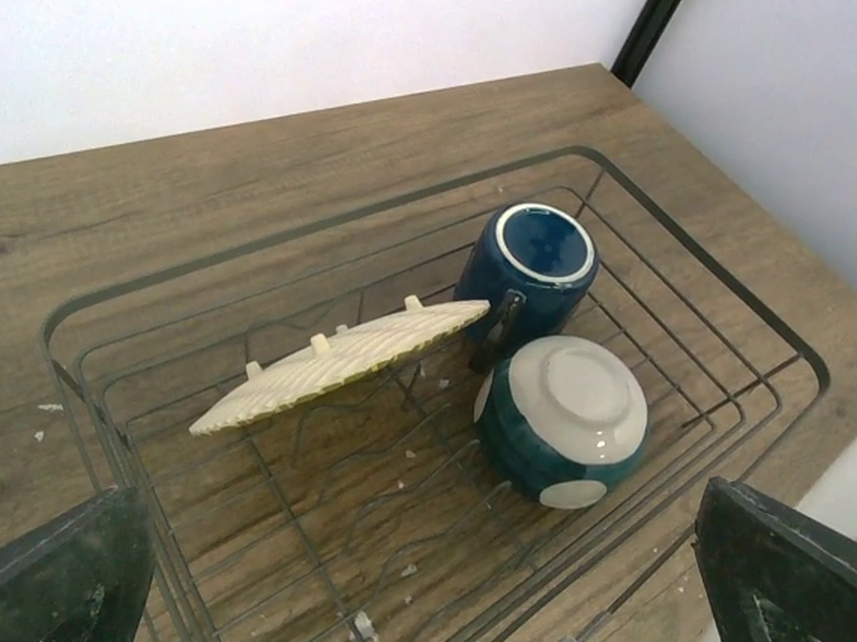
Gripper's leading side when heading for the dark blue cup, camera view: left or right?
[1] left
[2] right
2
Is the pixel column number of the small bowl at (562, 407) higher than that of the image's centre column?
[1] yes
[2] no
1
